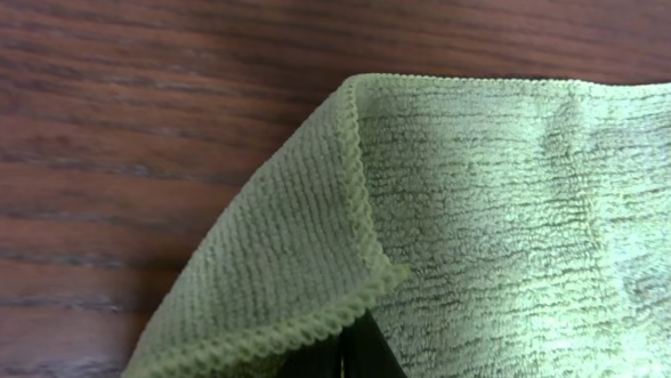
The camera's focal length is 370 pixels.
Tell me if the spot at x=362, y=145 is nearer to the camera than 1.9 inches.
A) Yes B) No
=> B)
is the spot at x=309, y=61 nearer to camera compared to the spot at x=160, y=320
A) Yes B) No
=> B)
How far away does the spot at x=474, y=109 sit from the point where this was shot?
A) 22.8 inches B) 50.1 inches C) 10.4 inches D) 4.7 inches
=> D)
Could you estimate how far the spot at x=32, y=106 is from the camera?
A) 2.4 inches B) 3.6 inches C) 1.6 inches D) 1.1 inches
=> B)
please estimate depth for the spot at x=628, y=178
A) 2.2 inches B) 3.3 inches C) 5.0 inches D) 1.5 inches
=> C)
